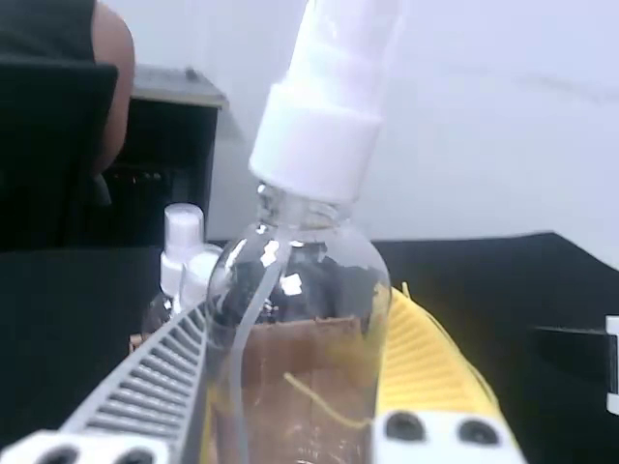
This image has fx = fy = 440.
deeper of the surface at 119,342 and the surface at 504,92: the surface at 504,92
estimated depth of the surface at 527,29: 790 millimetres
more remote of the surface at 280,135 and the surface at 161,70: the surface at 161,70
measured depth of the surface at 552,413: 364 millimetres
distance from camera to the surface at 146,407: 86 millimetres
